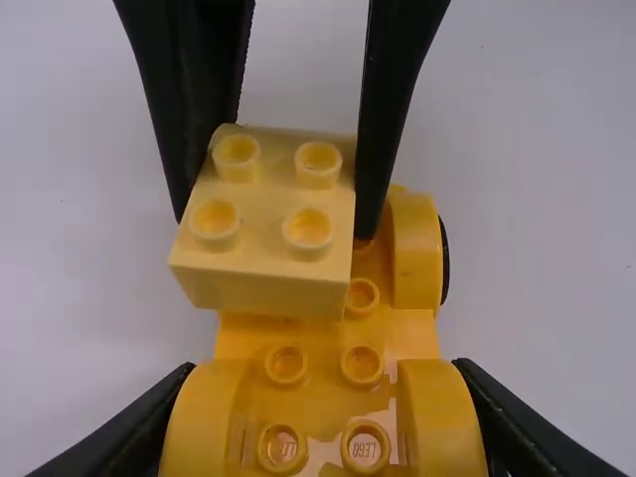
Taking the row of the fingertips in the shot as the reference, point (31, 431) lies below it.
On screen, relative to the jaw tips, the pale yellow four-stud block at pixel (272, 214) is higher.
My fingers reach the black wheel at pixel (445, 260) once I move 1.1 in right, 1.0 in up and 0.6 in forward.
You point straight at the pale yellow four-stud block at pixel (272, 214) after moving 0.4 in left and 1.8 in up.
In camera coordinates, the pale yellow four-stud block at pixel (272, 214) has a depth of 2.9 in.
